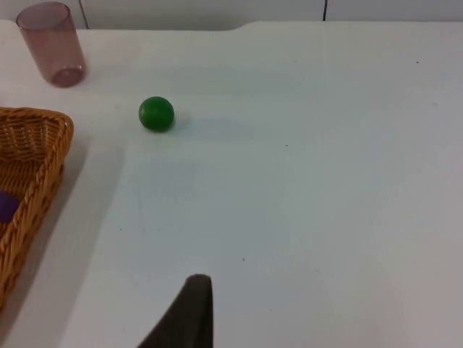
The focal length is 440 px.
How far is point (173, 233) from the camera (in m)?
0.476
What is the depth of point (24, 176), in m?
0.527
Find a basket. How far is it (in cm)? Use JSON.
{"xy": [37, 145], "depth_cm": 53.4}
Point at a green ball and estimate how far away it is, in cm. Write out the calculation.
Position in the image: (157, 114)
Edges: (138, 114), (174, 114)
Apparent span = 174 - 138 = 36 px
Actual span ~ 4.5 cm
Distance from the camera = focal length * actual span / apparent span = 440 * 4.5 / 36 = 55.0 cm
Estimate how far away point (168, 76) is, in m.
0.663
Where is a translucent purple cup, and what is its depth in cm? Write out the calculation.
Position in the image: (52, 43)
Edges: (31, 55), (76, 34)
Apparent span = sqrt((76 - 31)**2 + (55 - 34)**2) = 50 px
Actual span ~ 6.8 cm
Distance from the camera = focal length * actual span / apparent span = 440 * 6.8 / 50 = 59.8 cm
